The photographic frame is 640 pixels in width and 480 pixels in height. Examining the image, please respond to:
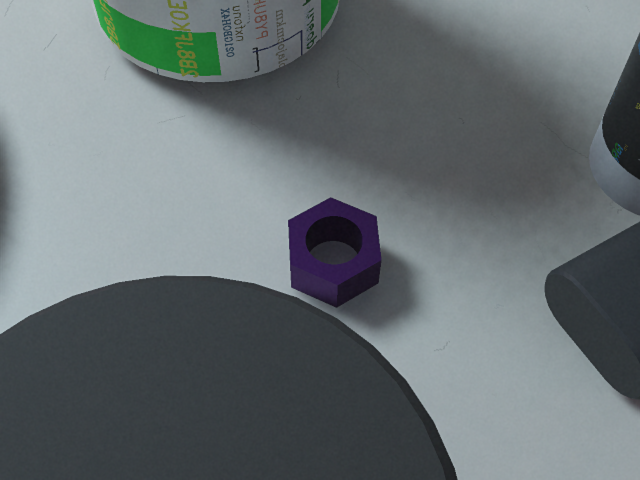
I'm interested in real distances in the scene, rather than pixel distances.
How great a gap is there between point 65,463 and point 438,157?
18.4 centimetres

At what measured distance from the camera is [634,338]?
213 millimetres

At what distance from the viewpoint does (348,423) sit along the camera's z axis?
0.116m

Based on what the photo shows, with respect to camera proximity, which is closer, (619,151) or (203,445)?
(203,445)

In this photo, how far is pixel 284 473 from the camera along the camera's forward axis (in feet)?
0.369

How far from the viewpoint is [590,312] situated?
22.2 cm

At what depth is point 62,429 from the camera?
11.6 cm

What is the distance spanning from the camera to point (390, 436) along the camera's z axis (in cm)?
11.5

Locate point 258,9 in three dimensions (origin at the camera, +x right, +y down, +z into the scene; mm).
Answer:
(-19, -71, 260)

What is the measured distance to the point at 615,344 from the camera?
218 millimetres

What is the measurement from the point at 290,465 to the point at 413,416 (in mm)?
18

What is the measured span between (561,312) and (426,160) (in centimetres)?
6.7

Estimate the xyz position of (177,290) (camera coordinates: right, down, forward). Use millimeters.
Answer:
(-22, 8, 127)

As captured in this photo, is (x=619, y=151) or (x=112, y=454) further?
(x=619, y=151)

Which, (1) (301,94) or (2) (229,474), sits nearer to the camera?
(2) (229,474)

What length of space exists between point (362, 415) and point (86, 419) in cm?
3.8

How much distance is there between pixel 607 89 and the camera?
28.8cm
